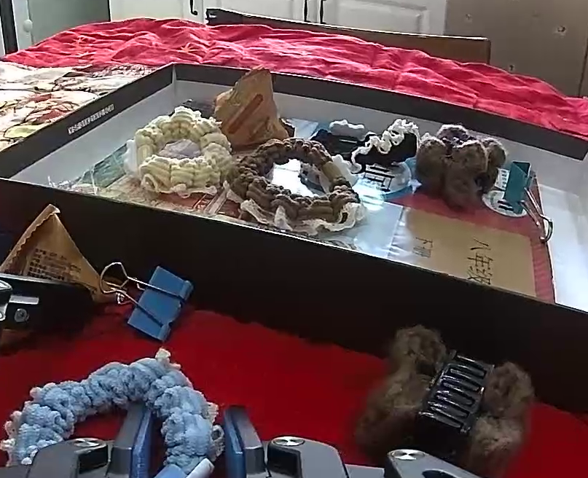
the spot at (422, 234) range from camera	11 inches
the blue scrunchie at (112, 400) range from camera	6 inches
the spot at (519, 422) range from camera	6 inches
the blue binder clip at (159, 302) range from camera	8 inches
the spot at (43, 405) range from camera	5 inches
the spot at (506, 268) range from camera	10 inches
